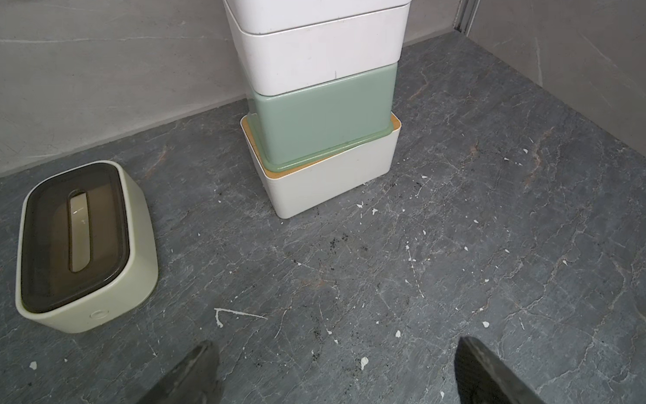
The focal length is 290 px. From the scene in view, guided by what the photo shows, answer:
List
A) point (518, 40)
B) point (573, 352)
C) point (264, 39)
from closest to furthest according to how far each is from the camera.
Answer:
point (264, 39) → point (573, 352) → point (518, 40)

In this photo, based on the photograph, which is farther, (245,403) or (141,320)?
(141,320)

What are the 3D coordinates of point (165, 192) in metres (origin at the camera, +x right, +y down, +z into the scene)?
(-0.252, -0.015, 0.488)

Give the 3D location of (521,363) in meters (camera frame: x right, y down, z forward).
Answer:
(0.233, 0.176, 0.332)

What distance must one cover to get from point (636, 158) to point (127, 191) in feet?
2.737

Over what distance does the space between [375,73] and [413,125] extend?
25.4 centimetres

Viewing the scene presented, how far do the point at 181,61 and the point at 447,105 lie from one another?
52.8 cm

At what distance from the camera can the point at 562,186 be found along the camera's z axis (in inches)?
18.33

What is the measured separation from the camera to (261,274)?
0.406m

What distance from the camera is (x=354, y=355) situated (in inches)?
13.60

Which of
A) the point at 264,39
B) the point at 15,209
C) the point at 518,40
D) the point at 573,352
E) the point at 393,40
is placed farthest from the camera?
the point at 518,40

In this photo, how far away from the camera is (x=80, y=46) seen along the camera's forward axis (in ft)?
1.574

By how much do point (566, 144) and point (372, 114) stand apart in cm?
41.6

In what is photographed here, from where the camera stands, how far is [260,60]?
10.76 inches

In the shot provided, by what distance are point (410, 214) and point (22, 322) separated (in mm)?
525

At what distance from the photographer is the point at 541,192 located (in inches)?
18.16

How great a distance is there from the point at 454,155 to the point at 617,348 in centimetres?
32.5

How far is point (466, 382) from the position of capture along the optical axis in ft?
0.284

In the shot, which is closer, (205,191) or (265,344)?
(265,344)

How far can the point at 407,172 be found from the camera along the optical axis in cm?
49.3

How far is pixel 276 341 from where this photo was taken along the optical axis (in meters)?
0.359

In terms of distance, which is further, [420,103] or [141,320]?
[420,103]

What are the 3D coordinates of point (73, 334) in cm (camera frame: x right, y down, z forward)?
(-30.1, 15.0, 37.8)
